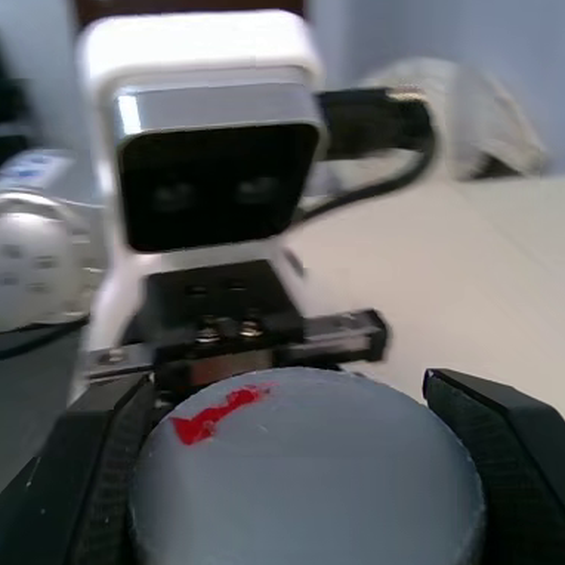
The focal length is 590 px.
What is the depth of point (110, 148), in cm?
11.7
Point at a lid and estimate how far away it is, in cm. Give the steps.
Location: (302, 487)
Endpoints: (132, 530), (484, 530)
Span in pixels = 484 - 132 = 352 px
Actual span ~ 4.4 cm
Distance = focal length * actual span / span in pixels = 590 * 4.4 / 352 = 7.4 cm
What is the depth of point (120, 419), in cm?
8.0
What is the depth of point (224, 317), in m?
0.145
